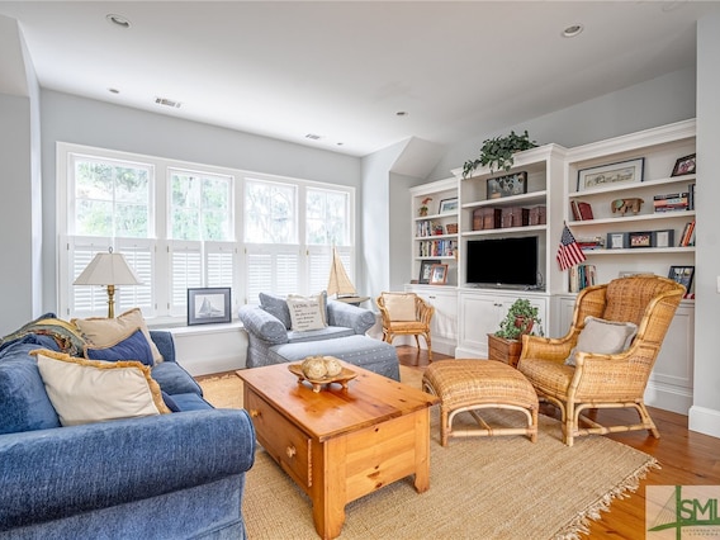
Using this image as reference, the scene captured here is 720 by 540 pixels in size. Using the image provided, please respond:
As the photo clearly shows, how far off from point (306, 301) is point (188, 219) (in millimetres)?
1628

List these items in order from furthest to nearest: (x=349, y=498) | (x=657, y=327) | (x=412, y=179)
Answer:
(x=412, y=179), (x=657, y=327), (x=349, y=498)

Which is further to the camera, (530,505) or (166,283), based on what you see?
(166,283)

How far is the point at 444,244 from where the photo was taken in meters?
4.97

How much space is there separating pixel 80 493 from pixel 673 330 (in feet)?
12.4

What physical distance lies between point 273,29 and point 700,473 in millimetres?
3716

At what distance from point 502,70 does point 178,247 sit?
3.64 m

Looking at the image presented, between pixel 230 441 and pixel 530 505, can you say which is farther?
pixel 530 505

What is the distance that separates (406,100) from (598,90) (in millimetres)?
1801

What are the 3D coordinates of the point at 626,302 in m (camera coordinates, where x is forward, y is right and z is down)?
(2.73, 2.01, 0.24)

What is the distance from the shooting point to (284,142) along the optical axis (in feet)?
15.8

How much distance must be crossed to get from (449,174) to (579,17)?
2774 millimetres

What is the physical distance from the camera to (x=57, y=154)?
350 centimetres

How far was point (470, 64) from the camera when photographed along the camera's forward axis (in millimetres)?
2915

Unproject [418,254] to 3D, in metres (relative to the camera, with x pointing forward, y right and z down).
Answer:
(5.33, 0.86, -0.23)

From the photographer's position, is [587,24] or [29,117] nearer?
[587,24]

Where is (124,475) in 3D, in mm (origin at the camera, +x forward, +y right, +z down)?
(1114, -695, 609)

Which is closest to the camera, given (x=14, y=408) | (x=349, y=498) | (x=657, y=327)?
(x=14, y=408)

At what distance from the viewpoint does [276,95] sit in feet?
11.5

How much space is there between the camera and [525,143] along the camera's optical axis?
3.77 metres

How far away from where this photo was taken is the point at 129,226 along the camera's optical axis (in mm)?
3905

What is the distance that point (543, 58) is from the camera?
2833mm

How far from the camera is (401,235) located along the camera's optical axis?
17.1 ft
